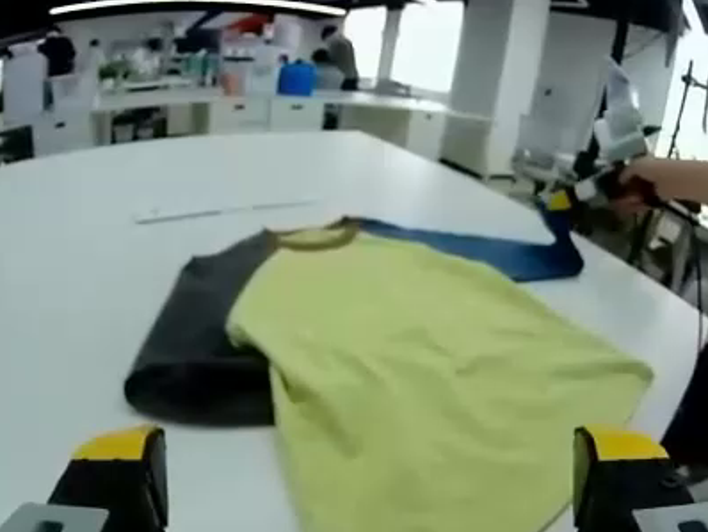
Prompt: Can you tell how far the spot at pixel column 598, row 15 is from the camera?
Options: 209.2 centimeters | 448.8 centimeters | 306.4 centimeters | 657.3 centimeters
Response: 306.4 centimeters

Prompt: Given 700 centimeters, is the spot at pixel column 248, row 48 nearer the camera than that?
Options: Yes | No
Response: Yes

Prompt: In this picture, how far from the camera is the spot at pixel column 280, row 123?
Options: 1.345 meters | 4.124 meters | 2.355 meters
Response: 2.355 meters

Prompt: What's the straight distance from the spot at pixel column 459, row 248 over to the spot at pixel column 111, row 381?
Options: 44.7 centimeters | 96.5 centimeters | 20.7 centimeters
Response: 44.7 centimeters

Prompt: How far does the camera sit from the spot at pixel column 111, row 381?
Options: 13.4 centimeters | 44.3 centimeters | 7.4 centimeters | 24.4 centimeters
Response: 24.4 centimeters

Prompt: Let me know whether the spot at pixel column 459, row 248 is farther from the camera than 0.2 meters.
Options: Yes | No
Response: Yes

